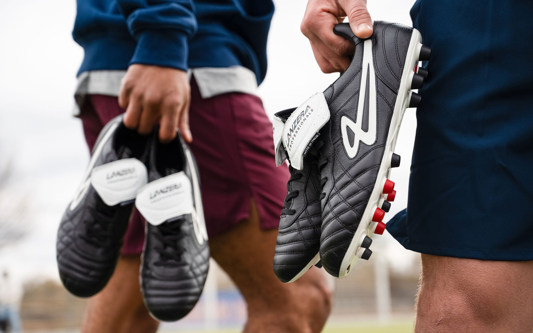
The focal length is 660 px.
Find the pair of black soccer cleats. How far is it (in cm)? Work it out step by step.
Position in the image: (346, 153)
Edge pixels: (290, 281), (395, 23)
Size in pixels = sqrt((395 - 290)**2 + (281 - 23)**2) = 279 px
Real size ~ 29.6 cm
Distance from the camera = focal length * real size / size in pixels = 660 * 29.6 / 279 = 70.0 cm
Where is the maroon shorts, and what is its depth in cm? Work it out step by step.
Position in the image: (217, 160)
Edge pixels: (81, 112), (286, 184)
Size in pixels = sqrt((286 - 81)**2 + (184 - 112)**2) = 217 px
Real size ~ 37.1 cm
Distance from the camera = focal length * real size / size in pixels = 660 * 37.1 / 217 = 112.8 cm
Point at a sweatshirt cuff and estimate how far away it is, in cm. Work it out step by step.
Position in the image: (162, 49)
Edge pixels: (135, 48), (188, 50)
Size in pixels = sqrt((188 - 135)**2 + (50 - 48)**2) = 53 px
Real size ~ 7.9 cm
Distance from the camera = focal length * real size / size in pixels = 660 * 7.9 / 53 = 98.4 cm
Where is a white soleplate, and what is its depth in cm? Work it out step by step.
Position in the image: (387, 154)
Edge pixels: (343, 276), (419, 33)
Size in pixels = sqrt((419 - 343)**2 + (276 - 33)**2) = 255 px
Real size ~ 26.2 cm
Distance from the camera = focal length * real size / size in pixels = 660 * 26.2 / 255 = 67.8 cm
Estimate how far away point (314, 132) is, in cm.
69.8
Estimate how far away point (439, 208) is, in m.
0.682
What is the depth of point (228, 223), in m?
1.108
